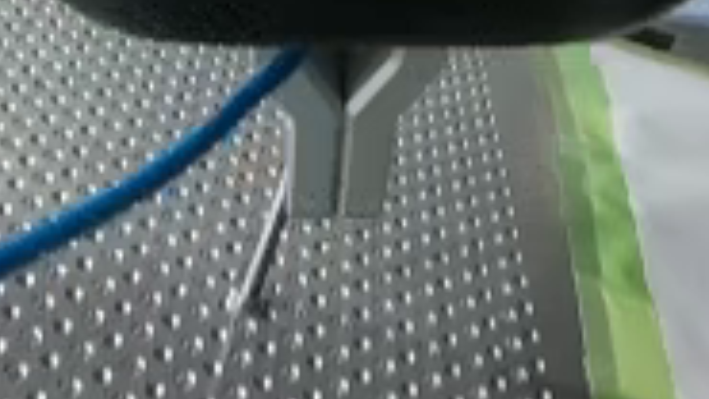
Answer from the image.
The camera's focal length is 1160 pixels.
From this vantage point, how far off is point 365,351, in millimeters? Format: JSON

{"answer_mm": 489}

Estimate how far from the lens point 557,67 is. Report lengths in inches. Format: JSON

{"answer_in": 32.1}

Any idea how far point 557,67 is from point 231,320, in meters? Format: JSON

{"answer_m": 0.415}

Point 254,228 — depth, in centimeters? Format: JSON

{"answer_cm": 53.5}

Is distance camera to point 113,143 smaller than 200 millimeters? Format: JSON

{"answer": false}

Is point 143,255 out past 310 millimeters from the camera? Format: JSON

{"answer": true}

